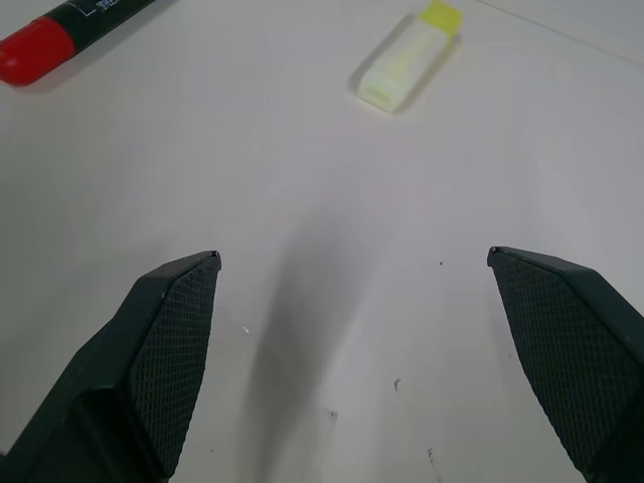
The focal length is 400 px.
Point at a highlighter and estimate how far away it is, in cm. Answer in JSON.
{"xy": [408, 62], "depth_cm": 21.8}
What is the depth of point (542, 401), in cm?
7.8
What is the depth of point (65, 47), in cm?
17.8
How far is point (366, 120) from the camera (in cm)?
19.5
